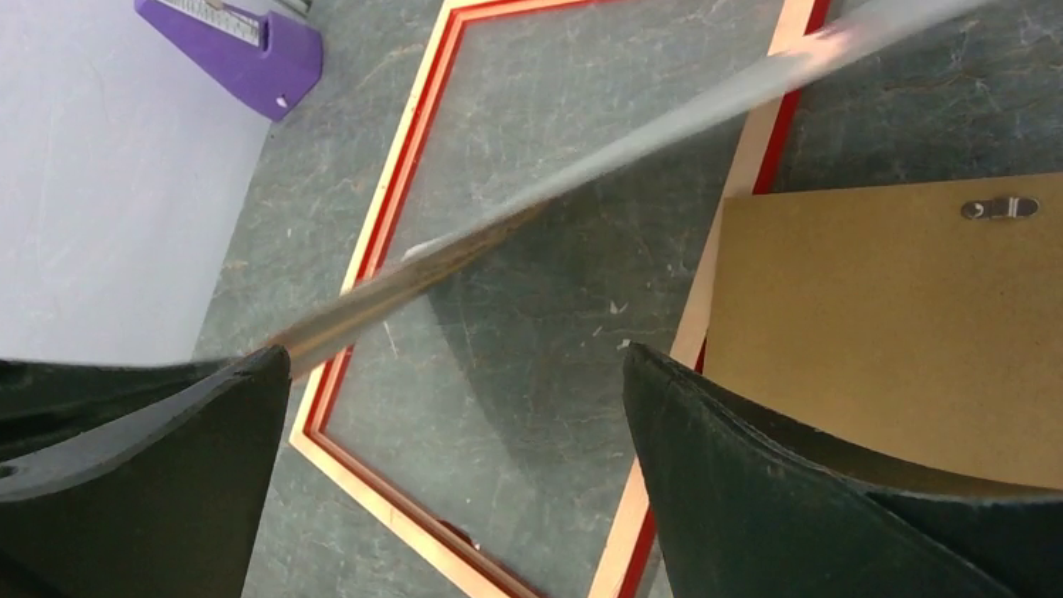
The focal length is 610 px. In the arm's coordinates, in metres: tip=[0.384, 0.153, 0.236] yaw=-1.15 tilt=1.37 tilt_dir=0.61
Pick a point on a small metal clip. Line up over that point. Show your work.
Small metal clip: pixel (1006, 206)
Going straight down, the gripper lands at: (758, 454)
Error right in the picture ≈ 0.119 m
Error up in the picture ≈ 0.080 m
Picture right, in the arm's axes = (cos(yaw), sin(yaw)) = (cos(-1.15), sin(-1.15)) = (0.408, -0.913)
Picture up, in the arm's axes = (-sin(yaw), cos(yaw)) = (0.913, 0.408)
Move = error right * picture right + error up * picture up = 0.119 * (0.408, -0.913) + 0.080 * (0.913, 0.408) = (0.122, -0.076) m
New position = tip + move = (0.384, 0.153) + (0.122, -0.076) = (0.506, 0.077) m
Distance to move = sqrt(0.122^2 + (-0.076)^2) = 0.144 m
Already lined up (within 0.02 m)? 0.144 >= 0.02, so no
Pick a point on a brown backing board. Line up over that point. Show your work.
Brown backing board: pixel (884, 330)
Going straight down, the gripper lands at: (758, 454)
Error right in the picture ≈ 0.068 m
Error up in the picture ≈ 0.042 m
Picture right, in the arm's axes = (cos(yaw), sin(yaw)) = (cos(-1.15), sin(-1.15)) = (0.408, -0.913)
Picture up, in the arm's axes = (-sin(yaw), cos(yaw)) = (0.913, 0.408)
Move = error right * picture right + error up * picture up = 0.068 * (0.408, -0.913) + 0.042 * (0.913, 0.408) = (0.066, -0.045) m
New position = tip + move = (0.384, 0.153) + (0.066, -0.045) = (0.450, 0.108) m
Distance to move = sqrt(0.066^2 + (-0.045)^2) = 0.080 m
Already lined up (within 0.02 m)? 0.080 >= 0.02, so no
